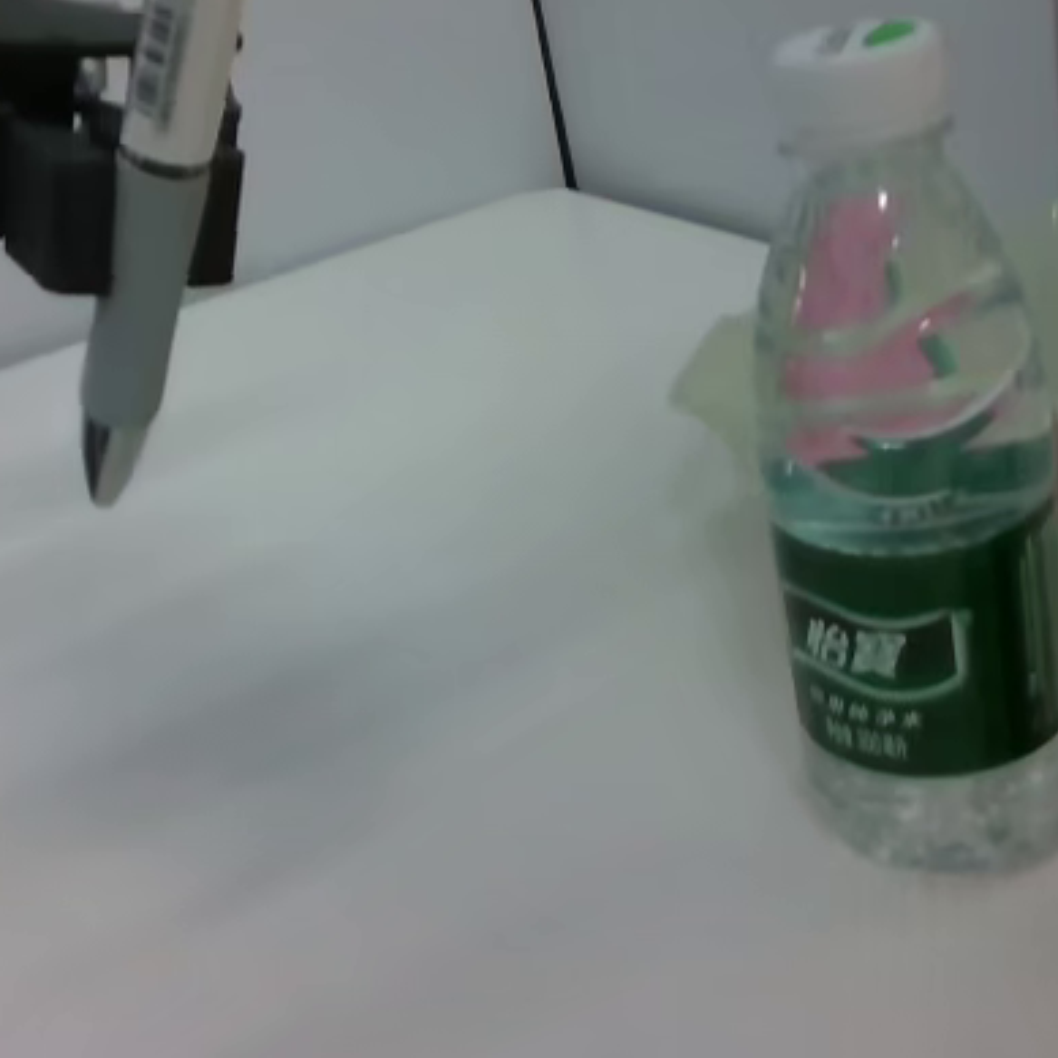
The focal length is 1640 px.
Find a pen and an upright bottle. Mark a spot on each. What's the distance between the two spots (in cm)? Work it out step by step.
Pen: pixel (169, 80), depth ≈ 30.4 cm
Upright bottle: pixel (915, 490), depth ≈ 32.4 cm
Difference in the image plane ≈ 16.1 cm
Depth difference = 32.4 - 30.4 = 2.0 cm
Total distance = √(difference in the image plane² + depth difference²) = √(16.1² + 2.0²) = 16.2 cm
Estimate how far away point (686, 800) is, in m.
0.41
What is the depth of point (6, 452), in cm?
72.6
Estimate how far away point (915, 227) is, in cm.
31.4
